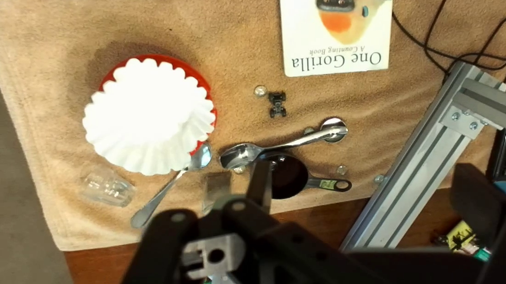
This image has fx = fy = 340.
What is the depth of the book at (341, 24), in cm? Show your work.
Real size ~ 16.0 cm
Opposite edges: (281, 24), (390, 24)
Size in pixels = 390 - 281 = 109 px
Depth = focal length * real size / size in pixels = 340 * 16.0 / 109 = 49.9 cm
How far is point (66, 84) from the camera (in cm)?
45.2
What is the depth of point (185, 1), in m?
0.441
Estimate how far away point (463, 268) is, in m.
0.089
